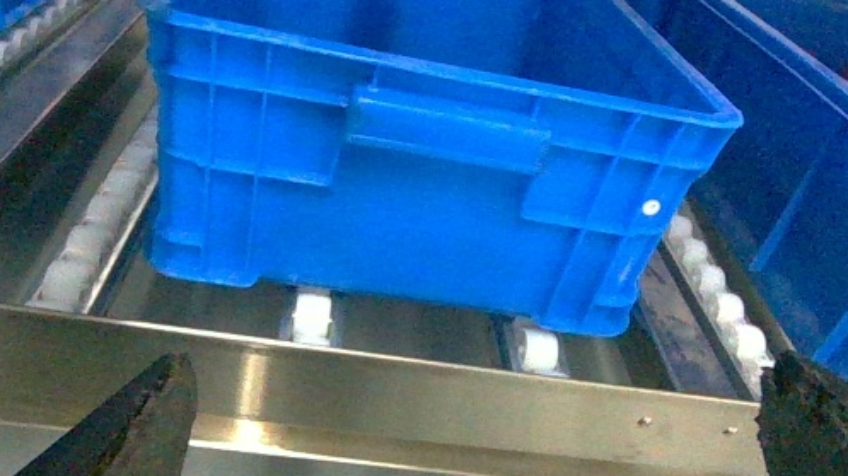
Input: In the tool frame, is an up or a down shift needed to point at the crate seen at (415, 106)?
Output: Down
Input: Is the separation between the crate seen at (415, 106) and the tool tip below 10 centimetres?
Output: No
